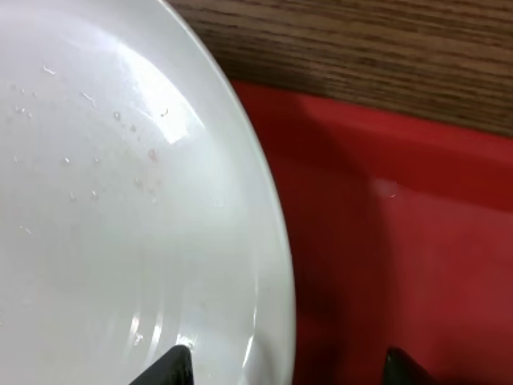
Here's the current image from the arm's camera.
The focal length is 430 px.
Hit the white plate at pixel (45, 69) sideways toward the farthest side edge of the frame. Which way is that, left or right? right
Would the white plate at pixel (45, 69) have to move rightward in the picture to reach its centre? yes
